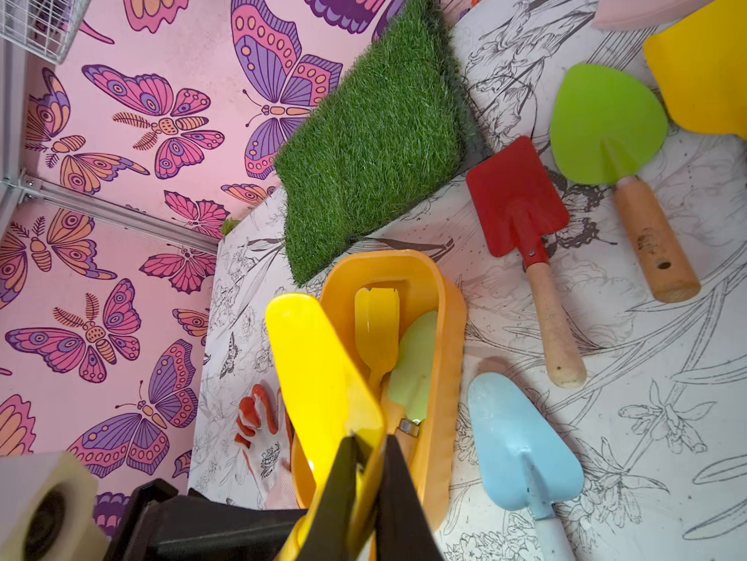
Depth to the bright green shovel at 605,121, please.
Approximately 249 mm.
Between the pale green shovel at 416,364 and the storage box at 453,335, which is at greater depth?
The pale green shovel.
camera to the big yellow shovel at 727,63 distance pls
Approximately 203 mm.
closer to camera: the blue shovel at 518,452 or the small yellow shovel at 375,330?
The blue shovel.
distance camera the red shovel at 516,199
Approximately 283 mm.
